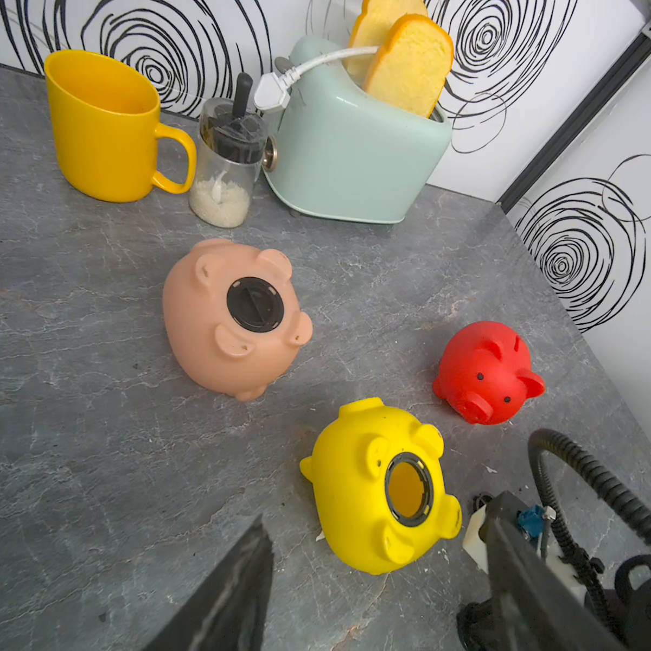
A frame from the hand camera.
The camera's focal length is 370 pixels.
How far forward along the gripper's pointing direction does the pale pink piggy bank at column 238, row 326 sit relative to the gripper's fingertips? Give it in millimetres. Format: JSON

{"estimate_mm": 173}

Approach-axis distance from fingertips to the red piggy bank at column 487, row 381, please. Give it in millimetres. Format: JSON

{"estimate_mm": 258}

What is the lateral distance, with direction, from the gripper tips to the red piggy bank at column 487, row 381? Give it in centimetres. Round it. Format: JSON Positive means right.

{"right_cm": 12}

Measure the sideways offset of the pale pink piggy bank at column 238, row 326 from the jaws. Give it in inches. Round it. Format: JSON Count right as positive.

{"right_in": -4}

